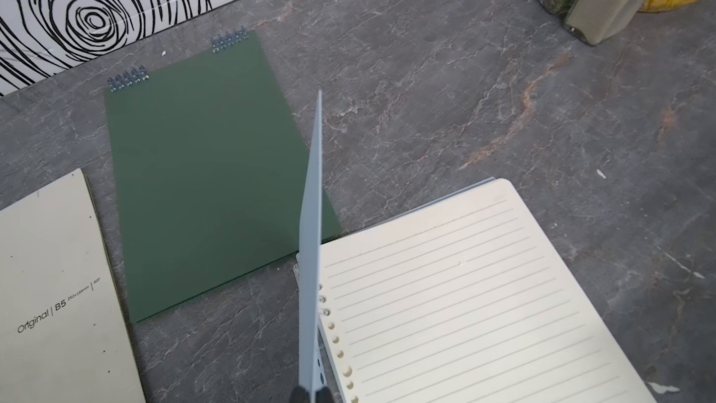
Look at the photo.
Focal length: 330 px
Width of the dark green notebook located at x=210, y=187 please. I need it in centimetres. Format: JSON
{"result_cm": 18.8}
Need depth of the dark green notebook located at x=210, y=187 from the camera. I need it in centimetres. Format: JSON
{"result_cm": 31.8}
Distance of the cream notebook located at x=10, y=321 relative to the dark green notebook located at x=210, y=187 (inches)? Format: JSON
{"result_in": 7.7}
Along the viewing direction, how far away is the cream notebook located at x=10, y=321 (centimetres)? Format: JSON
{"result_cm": 28.2}
